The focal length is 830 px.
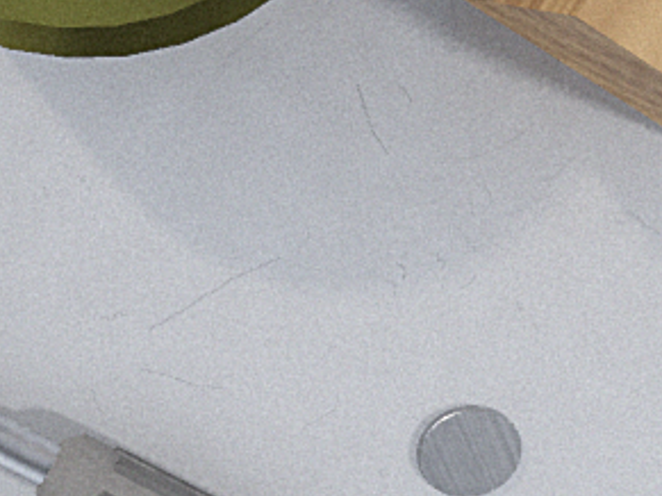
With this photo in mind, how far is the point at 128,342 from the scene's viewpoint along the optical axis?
5.91 inches

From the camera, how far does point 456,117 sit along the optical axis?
0.469 feet

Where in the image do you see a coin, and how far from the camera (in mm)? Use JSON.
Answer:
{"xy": [469, 451], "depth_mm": 162}

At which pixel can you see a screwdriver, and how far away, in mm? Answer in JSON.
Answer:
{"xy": [96, 490], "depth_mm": 142}

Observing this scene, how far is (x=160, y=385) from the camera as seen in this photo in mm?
154

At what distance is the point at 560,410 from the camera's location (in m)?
0.164

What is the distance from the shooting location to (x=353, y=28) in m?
0.137

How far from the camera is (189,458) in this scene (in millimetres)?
159
